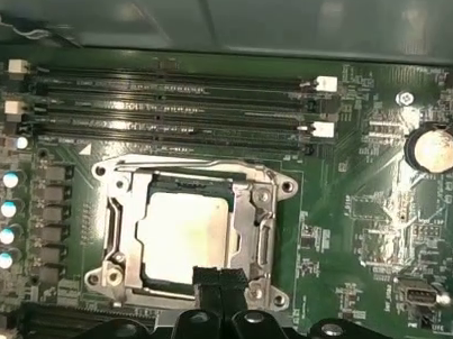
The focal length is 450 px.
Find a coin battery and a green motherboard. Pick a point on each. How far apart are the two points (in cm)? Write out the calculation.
Coin battery: pixel (432, 149), depth: about 20.7 cm
Green motherboard: pixel (373, 214), depth: about 21.6 cm
Difference across the image: about 4.0 cm
Depth difference = 21.6 - 20.7 = 0.9 cm
Straight-line distance = sqrt(difference across the image^2 + depth difference^2) = sqrt(4.0^2 + 0.9^2) = 4.1 cm
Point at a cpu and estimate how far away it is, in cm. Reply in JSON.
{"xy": [184, 234], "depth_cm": 21.8}
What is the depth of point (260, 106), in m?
0.221
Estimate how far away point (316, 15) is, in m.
0.146
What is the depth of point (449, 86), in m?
0.213
